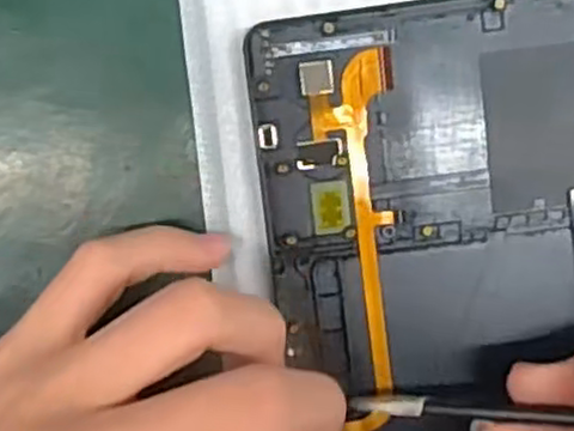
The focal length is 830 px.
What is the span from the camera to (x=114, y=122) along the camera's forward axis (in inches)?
9.39

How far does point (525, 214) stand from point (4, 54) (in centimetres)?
15.7

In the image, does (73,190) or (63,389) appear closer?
(63,389)

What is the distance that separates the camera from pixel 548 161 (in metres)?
0.240

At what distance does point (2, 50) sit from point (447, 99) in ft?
0.422

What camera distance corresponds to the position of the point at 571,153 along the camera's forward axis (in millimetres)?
240

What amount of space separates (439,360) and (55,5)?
0.498 feet

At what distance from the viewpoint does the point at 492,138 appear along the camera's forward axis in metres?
0.240

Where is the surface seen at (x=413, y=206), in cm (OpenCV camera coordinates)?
(3.6, -0.2, 24.1)

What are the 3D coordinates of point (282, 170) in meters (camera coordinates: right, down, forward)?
(-0.001, -0.013, 0.236)

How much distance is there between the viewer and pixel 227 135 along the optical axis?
238mm

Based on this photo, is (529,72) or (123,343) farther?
(529,72)

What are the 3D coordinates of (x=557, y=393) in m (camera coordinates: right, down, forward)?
(0.069, 0.045, 0.214)

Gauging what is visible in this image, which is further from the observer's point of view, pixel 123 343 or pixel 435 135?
pixel 435 135

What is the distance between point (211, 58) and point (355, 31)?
0.041 metres

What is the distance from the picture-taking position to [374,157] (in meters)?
0.238

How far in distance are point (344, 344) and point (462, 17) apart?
98 millimetres

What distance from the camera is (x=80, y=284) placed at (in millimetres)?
212

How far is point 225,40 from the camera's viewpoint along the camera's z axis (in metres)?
0.235

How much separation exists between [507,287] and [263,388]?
8.7cm

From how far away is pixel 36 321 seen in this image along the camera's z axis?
212 millimetres
